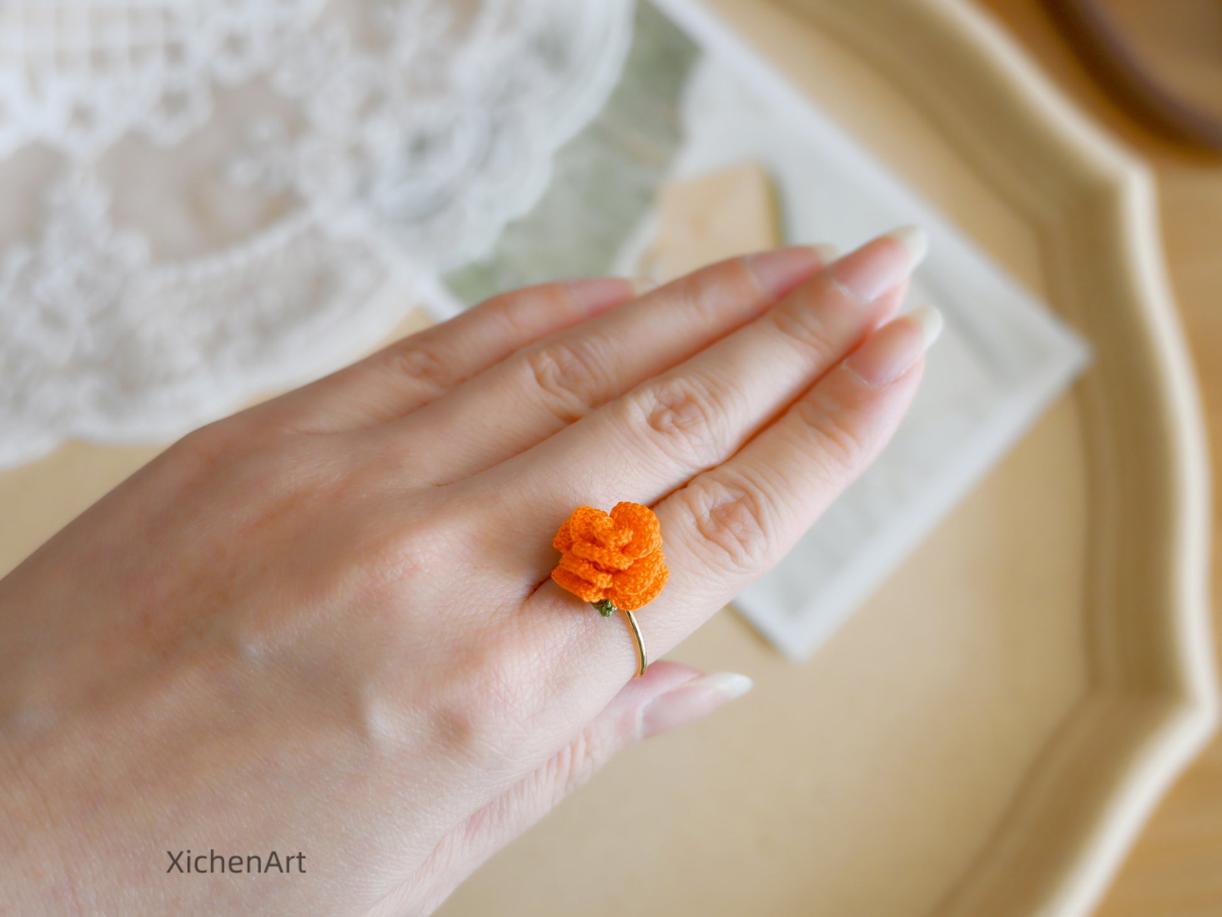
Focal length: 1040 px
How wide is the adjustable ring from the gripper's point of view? About 1.7 centimetres.
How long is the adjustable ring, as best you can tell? About 2.6 centimetres.
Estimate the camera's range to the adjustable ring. About 15.7 centimetres.
